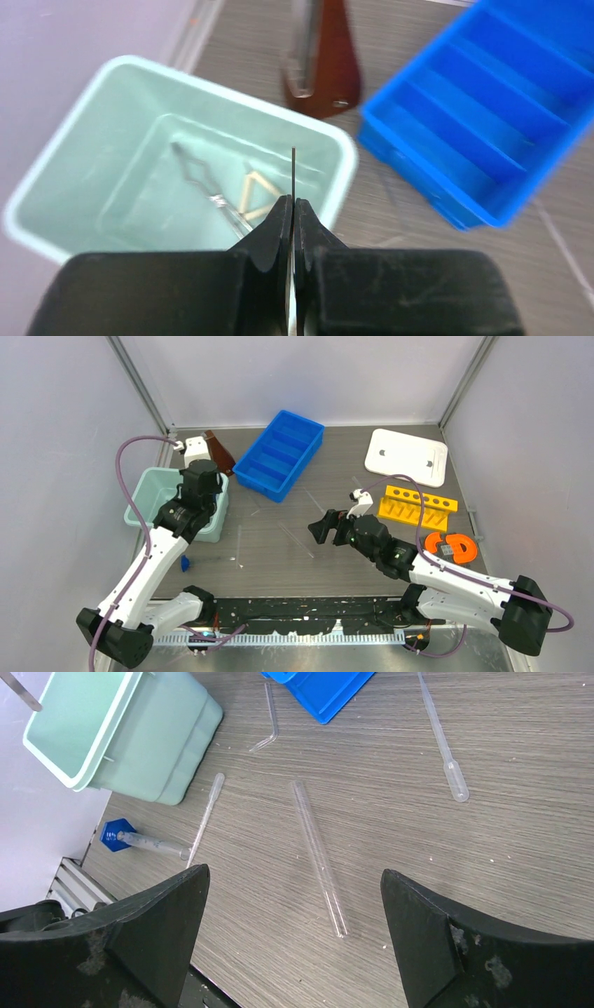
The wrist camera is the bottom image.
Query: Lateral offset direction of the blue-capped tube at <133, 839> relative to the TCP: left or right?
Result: Hmm, left.
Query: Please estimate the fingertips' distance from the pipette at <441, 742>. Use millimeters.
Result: 211 mm in a straight line.
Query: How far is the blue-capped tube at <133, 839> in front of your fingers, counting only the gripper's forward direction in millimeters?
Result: Approx. 216 mm.
